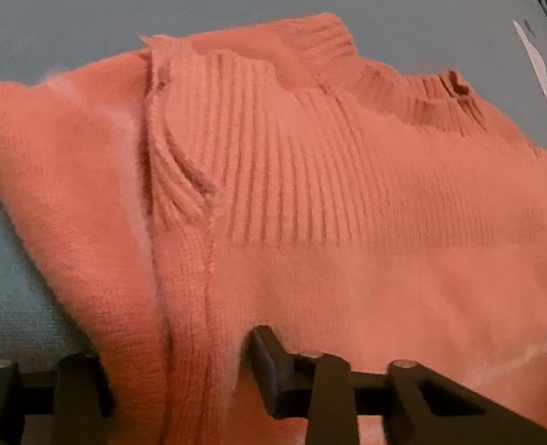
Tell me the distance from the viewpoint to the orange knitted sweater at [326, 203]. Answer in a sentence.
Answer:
The range from the camera to the orange knitted sweater at [326, 203] is 179 mm.
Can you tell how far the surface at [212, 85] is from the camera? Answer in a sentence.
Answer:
From the lens, the surface at [212, 85] is about 172 mm away.
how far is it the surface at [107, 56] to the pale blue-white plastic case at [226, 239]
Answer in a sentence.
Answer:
I can't spot any pale blue-white plastic case.
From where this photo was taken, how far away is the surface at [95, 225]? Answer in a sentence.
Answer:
Judging by eye, the surface at [95, 225] is 120 mm from the camera.
